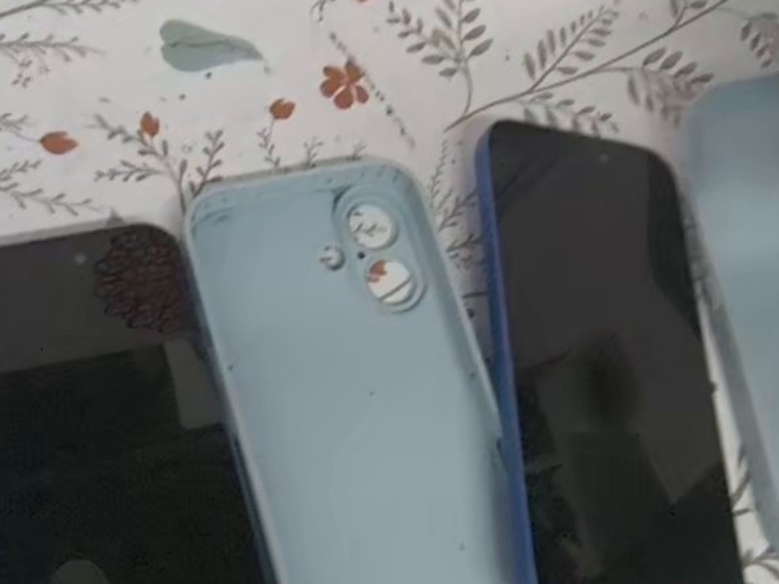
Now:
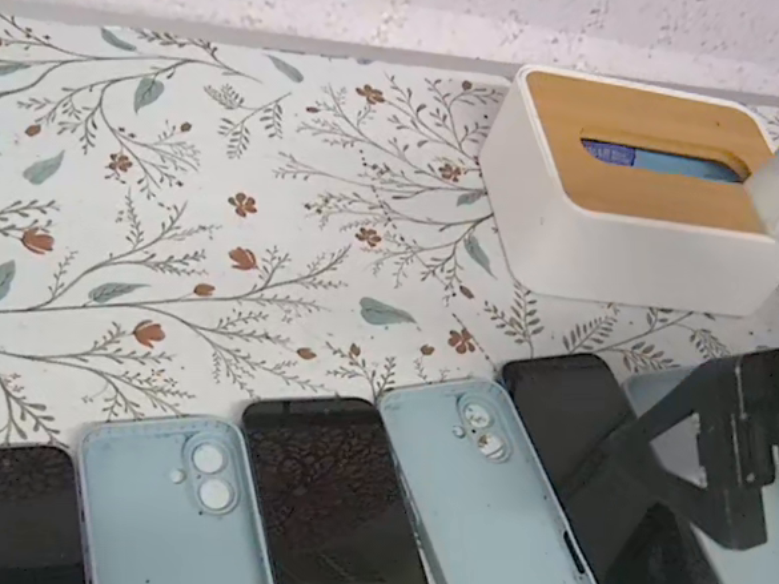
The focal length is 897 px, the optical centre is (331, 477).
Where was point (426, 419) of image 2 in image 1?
[275, 239]
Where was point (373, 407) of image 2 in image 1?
[172, 235]
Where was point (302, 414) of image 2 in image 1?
[37, 265]
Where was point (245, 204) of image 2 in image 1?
out of view
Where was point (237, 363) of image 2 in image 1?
out of view
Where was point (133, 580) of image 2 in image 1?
out of view
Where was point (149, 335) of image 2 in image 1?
out of view
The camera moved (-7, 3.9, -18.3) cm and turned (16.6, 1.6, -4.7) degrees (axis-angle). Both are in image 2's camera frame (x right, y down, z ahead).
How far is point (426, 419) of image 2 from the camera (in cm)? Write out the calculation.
Match in image 1: (275, 239)
Lens distortion: small, but non-square pixels can throw off triangulation
Depth ≈ 45.4 cm
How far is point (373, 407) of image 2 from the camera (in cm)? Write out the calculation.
Match in image 1: (172, 235)
Lens distortion: small, but non-square pixels can throw off triangulation
Depth ≈ 44.0 cm
